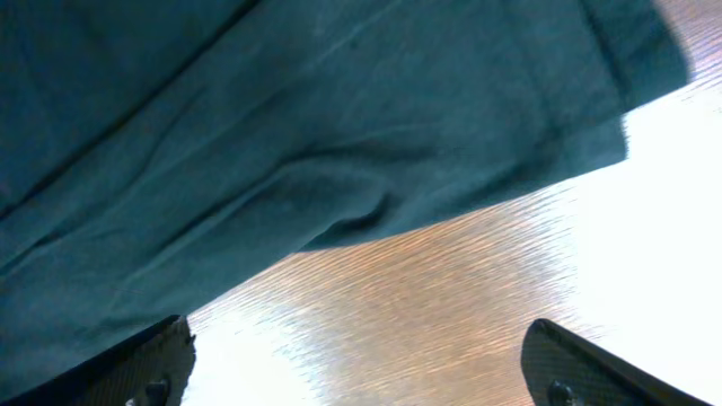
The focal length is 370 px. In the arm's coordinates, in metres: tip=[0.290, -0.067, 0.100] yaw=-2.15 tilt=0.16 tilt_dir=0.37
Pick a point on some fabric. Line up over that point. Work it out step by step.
Fabric: at (237, 133)
Going straight down, the gripper lands at: (385, 199)
Gap right in the picture ≈ -0.081 m
Gap up in the picture ≈ 0.033 m
Picture right, in the arm's axes = (cos(yaw), sin(yaw)) = (cos(-2.15), sin(-2.15)) = (-0.547, -0.837)
Picture up, in the arm's axes = (-sin(yaw), cos(yaw)) = (0.837, -0.547)
Move = gap right * picture right + gap up * picture up = -0.081 * (-0.547, -0.837) + 0.033 * (0.837, -0.547) = (0.072, 0.050) m
New position = tip + move = (0.290, -0.067) + (0.072, 0.050) = (0.362, -0.017) m
Length of the move = sqrt(0.072^2 + 0.050^2) = 0.088 m
Already lined up (within 0.02 m)? 0.088 >= 0.02, so no
